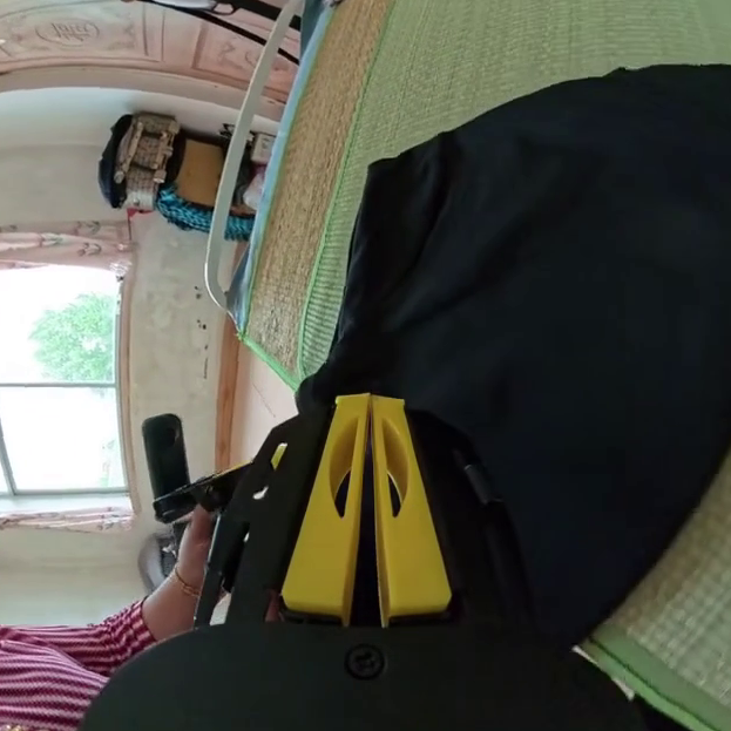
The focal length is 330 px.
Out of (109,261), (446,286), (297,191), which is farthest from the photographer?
(109,261)

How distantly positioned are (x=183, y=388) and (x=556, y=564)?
3357 mm

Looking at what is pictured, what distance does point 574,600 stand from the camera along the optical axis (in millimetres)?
154

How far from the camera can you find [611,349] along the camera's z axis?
16.7 centimetres

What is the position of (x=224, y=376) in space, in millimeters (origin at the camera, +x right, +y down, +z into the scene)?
(-1397, 81, 3124)

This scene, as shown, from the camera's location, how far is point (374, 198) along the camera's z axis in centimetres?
33.4

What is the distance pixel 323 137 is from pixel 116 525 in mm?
3929

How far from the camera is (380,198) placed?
33.0cm

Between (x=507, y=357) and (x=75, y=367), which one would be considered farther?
(x=75, y=367)

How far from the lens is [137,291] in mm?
2416

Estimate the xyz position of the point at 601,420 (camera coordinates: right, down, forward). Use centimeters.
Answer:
(14.3, 2.9, 16.8)

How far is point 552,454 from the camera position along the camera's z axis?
0.189 m

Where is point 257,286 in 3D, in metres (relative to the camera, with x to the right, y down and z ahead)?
(-0.252, -0.188, 0.750)

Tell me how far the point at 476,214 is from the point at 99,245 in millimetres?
3004

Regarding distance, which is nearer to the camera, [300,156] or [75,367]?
[300,156]

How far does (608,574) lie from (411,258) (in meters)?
0.301

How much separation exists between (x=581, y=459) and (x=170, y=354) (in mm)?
3236

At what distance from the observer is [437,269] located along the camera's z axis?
28.2 cm

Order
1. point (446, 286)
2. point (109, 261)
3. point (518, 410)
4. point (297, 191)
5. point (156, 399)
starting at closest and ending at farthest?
1. point (518, 410)
2. point (446, 286)
3. point (297, 191)
4. point (109, 261)
5. point (156, 399)

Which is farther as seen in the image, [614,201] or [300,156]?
[300,156]

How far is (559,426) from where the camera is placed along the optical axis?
18.9 cm

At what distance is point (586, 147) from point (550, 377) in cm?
17.0

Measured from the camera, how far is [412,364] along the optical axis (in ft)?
0.978
